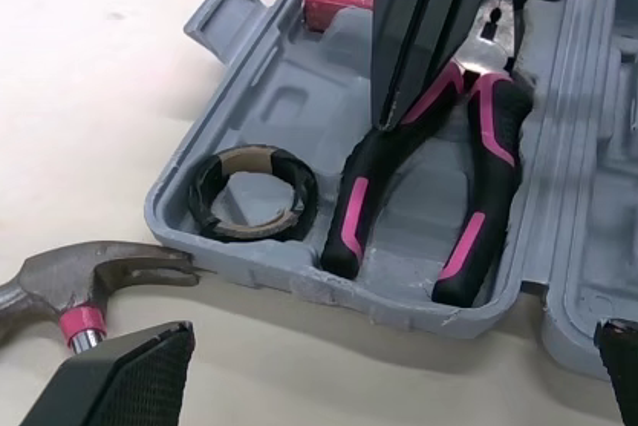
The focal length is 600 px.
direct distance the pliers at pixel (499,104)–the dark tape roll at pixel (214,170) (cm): 10.4
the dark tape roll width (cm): 4.3
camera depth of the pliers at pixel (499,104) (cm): 21.5
